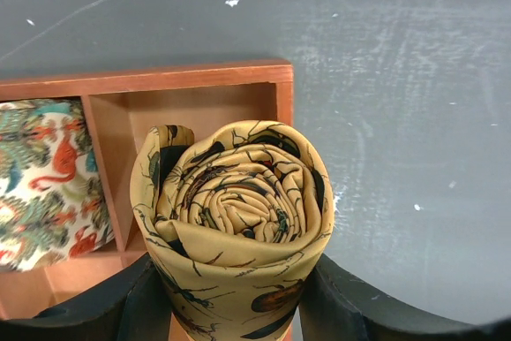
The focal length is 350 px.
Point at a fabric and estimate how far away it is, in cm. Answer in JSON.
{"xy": [24, 185], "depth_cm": 13.6}
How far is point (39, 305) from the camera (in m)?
0.239
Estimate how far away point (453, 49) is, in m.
0.175
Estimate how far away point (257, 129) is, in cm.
11.6
